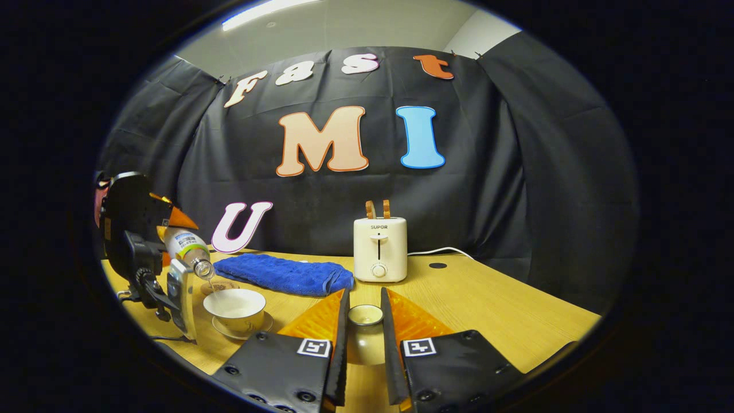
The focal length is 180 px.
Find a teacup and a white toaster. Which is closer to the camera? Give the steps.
Teacup: at (235, 306), depth ~ 17.6 cm
White toaster: at (381, 233), depth ~ 40.6 cm
Comparison: 17.6 < 40.6
Closer to the camera: teacup
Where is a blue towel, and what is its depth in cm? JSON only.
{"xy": [304, 279], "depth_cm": 37.3}
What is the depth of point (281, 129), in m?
0.681
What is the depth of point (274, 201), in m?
0.720
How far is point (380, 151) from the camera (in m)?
0.667
